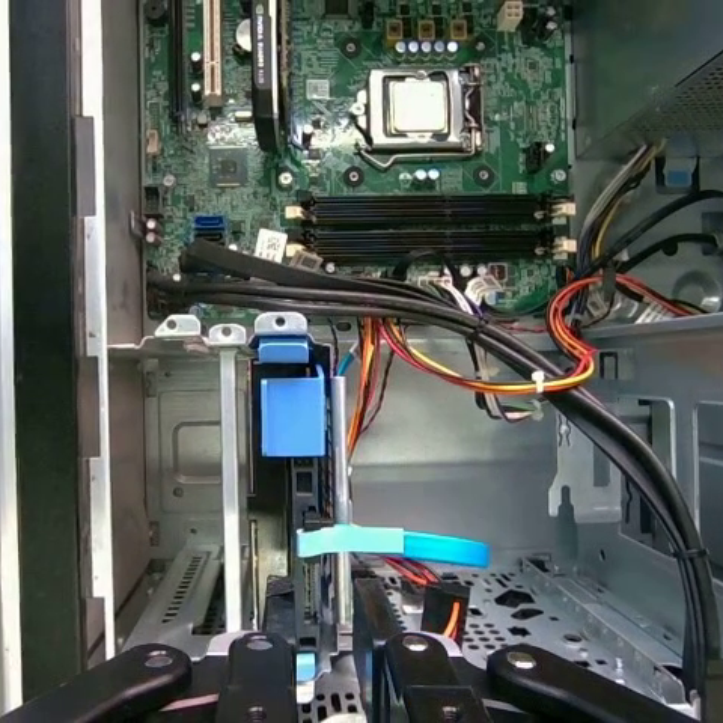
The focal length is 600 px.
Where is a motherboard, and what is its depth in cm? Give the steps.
Position in the image: (339, 136)
Opposite edges: (145, 154), (567, 154)
Apparent size = 567 - 145 = 422 px
True size ~ 24.2 cm
Depth = focal length * true size / apparent size = 600 * 24.2 / 422 = 34.4 cm
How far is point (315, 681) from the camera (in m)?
0.198
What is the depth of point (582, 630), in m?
0.266
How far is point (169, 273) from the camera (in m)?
0.334
